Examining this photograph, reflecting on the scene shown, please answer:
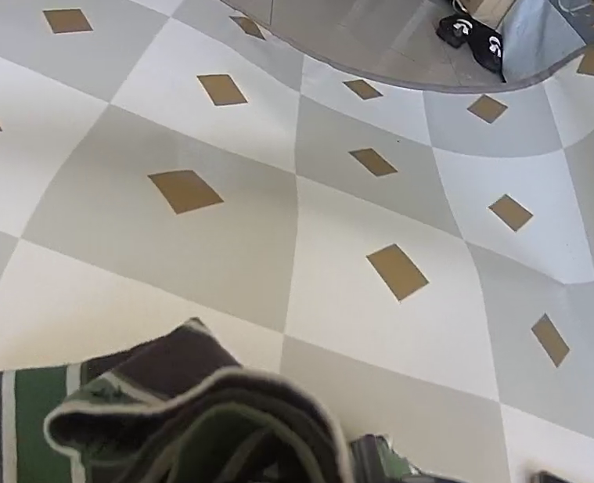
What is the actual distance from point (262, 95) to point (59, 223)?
319 millimetres

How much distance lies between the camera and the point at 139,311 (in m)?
0.329

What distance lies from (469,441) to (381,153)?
1.168ft

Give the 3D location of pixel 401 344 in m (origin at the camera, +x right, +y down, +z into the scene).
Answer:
(0.074, 0.073, 0.404)

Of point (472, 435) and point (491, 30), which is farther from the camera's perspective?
point (491, 30)

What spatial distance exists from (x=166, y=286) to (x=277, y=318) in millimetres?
74

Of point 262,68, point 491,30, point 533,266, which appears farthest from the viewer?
point 491,30

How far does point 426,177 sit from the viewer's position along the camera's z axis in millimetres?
639

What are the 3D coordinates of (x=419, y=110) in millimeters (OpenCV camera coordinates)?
(161, -178, 761)

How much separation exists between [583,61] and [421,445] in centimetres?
58.4

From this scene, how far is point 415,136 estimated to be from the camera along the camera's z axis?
2.329ft

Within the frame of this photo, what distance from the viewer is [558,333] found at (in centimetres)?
51.5

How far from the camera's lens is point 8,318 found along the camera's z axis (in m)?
0.287

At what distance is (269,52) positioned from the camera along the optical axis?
70.3 centimetres

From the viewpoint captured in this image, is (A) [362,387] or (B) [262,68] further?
(B) [262,68]

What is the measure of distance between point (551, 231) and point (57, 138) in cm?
52.1

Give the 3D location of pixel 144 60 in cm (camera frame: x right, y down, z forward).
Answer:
(-14.8, -17.7, 53.3)

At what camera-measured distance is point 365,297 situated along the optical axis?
0.419m

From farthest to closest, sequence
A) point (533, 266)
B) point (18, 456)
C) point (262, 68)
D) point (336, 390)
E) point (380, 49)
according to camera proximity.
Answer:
1. point (380, 49)
2. point (262, 68)
3. point (533, 266)
4. point (336, 390)
5. point (18, 456)

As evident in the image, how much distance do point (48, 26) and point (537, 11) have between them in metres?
1.753

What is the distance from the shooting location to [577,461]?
410mm

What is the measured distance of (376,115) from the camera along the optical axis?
0.716m

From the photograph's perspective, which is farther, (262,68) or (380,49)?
(380,49)
